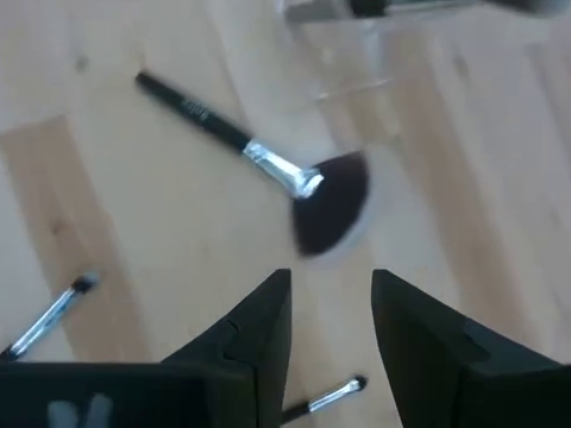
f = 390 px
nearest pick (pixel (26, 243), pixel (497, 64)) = pixel (26, 243)
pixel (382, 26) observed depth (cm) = 24.4
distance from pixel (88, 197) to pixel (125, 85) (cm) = 6.7
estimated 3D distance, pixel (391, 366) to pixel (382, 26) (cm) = 22.3
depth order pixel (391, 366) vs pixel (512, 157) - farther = pixel (512, 157)
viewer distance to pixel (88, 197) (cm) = 21.6
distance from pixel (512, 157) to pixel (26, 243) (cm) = 29.8
